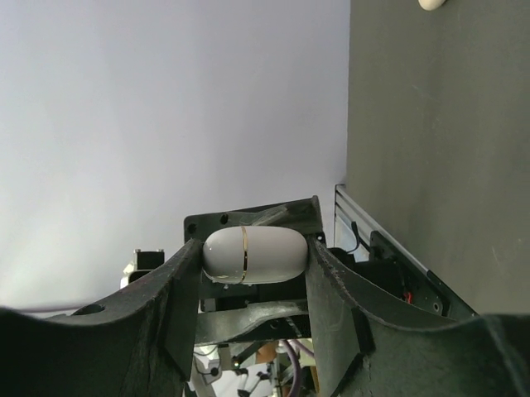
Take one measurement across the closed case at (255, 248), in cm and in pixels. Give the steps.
True size ≈ 2.4 cm
Edges: (255, 226), (255, 284)
Apparent size = 284 - 226 = 58 px
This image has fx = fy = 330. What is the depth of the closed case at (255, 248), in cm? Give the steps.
Distance from the camera = focal length × true size / apparent size = 330 × 2.4 / 58 = 13.7 cm
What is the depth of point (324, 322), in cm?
10.1
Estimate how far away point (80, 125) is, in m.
0.63
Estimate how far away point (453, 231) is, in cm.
35.9
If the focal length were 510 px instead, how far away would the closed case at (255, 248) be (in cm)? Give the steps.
Distance from the camera = focal length × true size / apparent size = 510 × 2.4 / 58 = 21.1 cm
